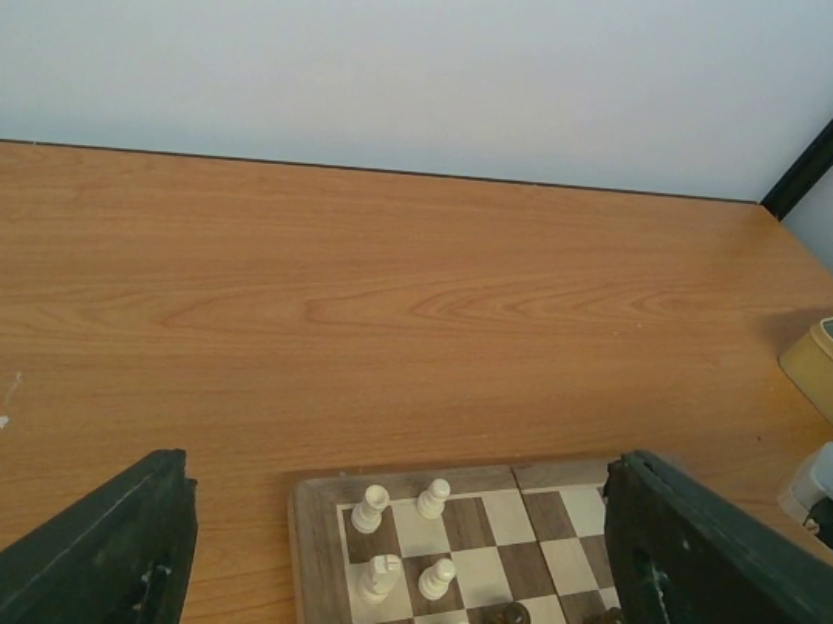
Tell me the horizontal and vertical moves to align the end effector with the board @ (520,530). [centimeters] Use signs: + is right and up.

7.3, -22.6

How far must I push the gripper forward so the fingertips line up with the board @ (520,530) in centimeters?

19.6

